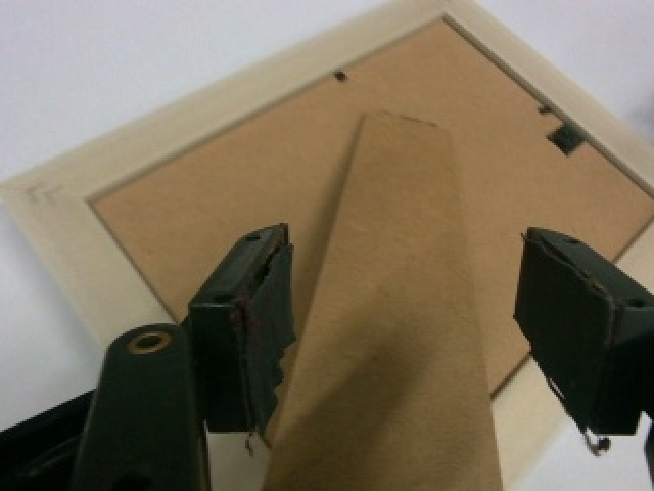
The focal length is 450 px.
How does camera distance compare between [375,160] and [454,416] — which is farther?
[375,160]

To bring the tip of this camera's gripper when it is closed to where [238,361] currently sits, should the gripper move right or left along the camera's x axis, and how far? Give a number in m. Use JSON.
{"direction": "left", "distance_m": 0.034}

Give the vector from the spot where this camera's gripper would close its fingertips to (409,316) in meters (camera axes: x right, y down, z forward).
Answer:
(0.007, 0.015, 0.029)

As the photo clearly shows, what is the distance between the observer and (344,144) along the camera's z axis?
0.20 m

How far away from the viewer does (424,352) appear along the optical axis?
0.14 meters

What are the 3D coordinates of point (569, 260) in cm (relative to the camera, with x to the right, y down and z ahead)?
(4.7, 0.3, 8.2)

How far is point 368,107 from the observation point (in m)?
0.21

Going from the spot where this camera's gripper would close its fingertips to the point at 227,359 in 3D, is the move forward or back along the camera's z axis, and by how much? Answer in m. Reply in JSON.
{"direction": "back", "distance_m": 0.038}

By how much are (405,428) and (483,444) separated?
0.02m

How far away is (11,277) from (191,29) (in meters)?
0.15

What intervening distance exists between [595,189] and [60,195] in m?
0.23

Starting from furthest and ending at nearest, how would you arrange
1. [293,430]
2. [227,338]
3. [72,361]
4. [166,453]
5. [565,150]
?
[565,150], [72,361], [293,430], [227,338], [166,453]

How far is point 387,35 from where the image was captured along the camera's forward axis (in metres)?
0.23

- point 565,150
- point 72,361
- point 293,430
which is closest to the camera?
point 293,430

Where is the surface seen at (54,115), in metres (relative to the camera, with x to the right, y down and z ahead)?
(-0.126, -0.060, 0.217)

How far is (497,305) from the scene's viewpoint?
0.574 feet

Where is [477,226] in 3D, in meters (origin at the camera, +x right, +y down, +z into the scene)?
(0.066, -0.008, 0.190)

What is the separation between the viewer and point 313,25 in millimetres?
259

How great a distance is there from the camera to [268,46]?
249 mm

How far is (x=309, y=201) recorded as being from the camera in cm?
19.1

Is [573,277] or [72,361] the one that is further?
[72,361]

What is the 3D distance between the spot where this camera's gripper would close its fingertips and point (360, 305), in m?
0.03

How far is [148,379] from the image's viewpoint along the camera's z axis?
2.44 inches

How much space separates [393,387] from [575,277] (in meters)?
0.07

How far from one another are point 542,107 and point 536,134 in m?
0.02

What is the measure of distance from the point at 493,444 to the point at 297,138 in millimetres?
147

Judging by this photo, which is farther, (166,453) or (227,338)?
(227,338)
